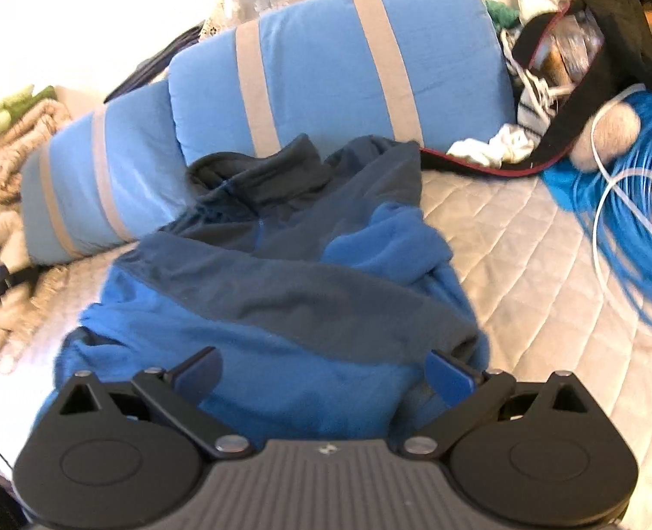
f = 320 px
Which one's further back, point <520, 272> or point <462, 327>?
Point <520, 272>
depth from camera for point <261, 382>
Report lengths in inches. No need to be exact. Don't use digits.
Nine inches
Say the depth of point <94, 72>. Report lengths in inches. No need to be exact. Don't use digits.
Twenty-eight inches
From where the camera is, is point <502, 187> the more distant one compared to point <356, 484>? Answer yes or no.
Yes
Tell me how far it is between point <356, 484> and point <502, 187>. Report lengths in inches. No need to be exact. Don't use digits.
Seventeen inches
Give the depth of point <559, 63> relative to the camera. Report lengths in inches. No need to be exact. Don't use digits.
Twelve inches
